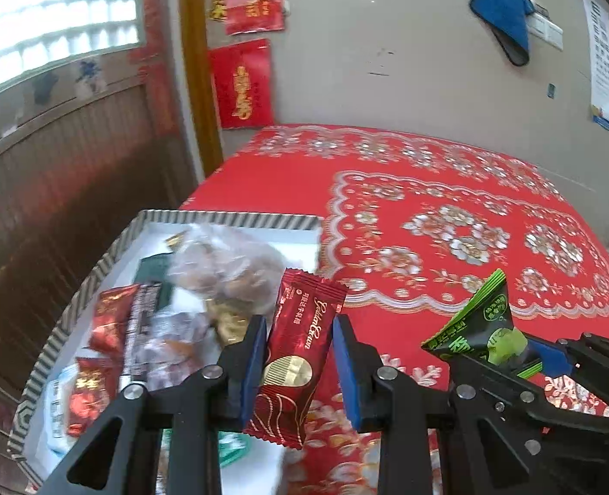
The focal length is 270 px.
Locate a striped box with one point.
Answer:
(232, 219)

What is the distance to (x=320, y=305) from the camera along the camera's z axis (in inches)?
4.98

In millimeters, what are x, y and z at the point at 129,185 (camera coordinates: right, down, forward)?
(-377, -137, 474)

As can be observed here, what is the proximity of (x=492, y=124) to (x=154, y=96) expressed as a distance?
89.2 cm

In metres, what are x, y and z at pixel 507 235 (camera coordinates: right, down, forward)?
(0.298, -0.020, 0.306)

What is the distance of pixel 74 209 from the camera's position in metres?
0.335

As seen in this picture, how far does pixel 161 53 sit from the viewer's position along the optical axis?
45.3 cm

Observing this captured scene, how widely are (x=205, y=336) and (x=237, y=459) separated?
0.094 metres

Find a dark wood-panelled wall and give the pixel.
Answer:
[50, 178]

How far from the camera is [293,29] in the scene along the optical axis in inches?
20.20

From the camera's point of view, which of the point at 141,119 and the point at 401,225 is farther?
the point at 141,119

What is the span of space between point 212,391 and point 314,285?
7.6 centimetres

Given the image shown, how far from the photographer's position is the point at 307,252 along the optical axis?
27.2 cm

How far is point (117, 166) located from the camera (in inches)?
16.81

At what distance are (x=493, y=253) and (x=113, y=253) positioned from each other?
0.455 meters

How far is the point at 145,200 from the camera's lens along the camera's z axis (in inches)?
21.04

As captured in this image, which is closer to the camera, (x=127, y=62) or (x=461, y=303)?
(x=461, y=303)

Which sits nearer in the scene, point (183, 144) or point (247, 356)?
point (247, 356)

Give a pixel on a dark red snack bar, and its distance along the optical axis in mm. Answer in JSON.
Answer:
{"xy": [299, 352], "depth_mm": 111}

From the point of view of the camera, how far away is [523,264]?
10.32 inches
